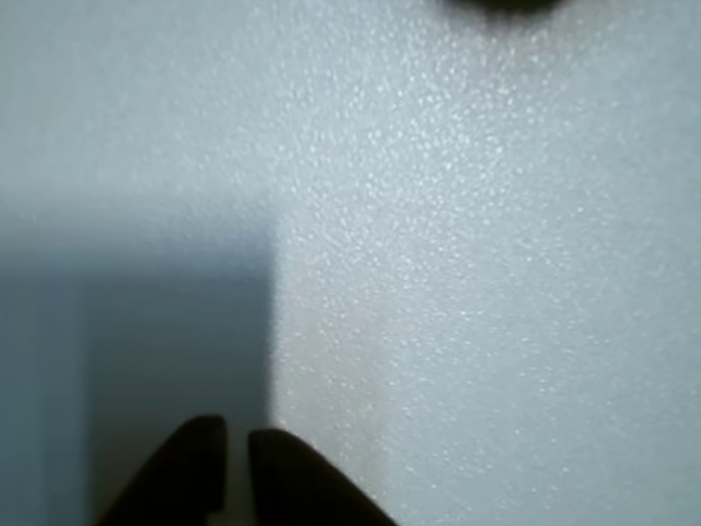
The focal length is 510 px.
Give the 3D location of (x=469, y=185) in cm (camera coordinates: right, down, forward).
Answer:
(1.7, -1.1, 7.8)

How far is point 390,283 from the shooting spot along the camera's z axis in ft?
0.256

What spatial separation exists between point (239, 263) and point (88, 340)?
0.086 ft

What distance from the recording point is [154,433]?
0.076 metres

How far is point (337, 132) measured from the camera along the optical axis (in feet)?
0.250

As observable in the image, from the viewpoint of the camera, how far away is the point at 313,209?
7.6cm

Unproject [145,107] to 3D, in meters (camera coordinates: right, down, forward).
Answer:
(-0.030, -0.023, 0.073)

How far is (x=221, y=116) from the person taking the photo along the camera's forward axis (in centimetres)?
7.5

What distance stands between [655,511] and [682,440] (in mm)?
12

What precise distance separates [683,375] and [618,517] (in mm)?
24

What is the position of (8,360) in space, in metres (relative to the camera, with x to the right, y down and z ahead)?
(-0.053, 0.015, 0.073)

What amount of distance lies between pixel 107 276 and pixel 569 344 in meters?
0.070

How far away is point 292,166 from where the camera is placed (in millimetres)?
76

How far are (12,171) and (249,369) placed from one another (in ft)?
0.151

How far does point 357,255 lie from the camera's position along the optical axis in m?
0.077

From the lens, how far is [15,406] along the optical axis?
73 mm

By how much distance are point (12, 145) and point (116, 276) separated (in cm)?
2.4

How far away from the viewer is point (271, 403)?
0.253 ft
